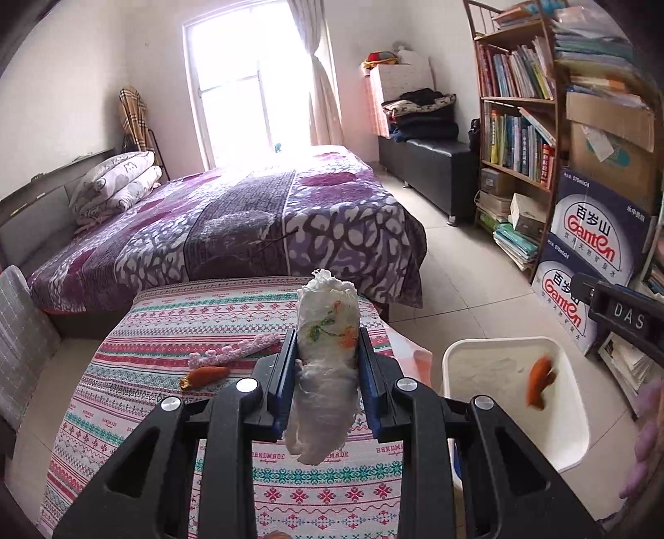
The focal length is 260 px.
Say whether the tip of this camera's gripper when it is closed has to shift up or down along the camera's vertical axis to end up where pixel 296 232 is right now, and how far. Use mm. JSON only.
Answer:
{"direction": "up", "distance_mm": 127}

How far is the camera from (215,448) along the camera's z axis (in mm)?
48

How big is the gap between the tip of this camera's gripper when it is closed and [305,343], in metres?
0.031

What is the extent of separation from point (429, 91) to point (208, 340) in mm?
2086

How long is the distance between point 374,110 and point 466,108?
913mm

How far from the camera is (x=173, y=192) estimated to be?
1270 mm

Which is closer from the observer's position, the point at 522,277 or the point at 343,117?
the point at 522,277

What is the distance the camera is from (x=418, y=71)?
1.438 m

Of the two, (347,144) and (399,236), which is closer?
(399,236)

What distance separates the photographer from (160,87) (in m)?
1.699

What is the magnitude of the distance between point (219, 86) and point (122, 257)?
7.628 ft

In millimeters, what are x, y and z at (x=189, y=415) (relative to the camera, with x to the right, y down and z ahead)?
(-44, 45, 64)

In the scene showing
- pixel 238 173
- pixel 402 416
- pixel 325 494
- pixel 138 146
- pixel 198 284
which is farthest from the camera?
pixel 138 146

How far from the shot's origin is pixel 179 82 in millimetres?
1727

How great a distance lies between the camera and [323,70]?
182.4 centimetres

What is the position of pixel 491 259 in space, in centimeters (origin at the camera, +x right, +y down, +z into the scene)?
(69.6, -6.3, 92.3)

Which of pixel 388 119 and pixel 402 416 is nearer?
pixel 402 416

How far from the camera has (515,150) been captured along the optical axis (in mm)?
738

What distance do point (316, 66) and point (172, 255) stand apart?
2.255 metres

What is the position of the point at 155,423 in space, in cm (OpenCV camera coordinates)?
(-4.9, 4.3, 5.2)

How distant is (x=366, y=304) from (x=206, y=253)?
1.260ft

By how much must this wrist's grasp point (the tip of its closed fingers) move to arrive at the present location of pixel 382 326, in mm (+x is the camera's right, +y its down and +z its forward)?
(86, 46, 257)

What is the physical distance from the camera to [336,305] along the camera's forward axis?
4.08 inches

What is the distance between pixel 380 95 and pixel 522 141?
1326 millimetres

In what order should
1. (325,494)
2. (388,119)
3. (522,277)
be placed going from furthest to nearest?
1. (388,119)
2. (522,277)
3. (325,494)

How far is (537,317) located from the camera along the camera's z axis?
62.6cm

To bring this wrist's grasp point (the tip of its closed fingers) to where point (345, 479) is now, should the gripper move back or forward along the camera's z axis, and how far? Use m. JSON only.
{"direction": "forward", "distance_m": 0.071}
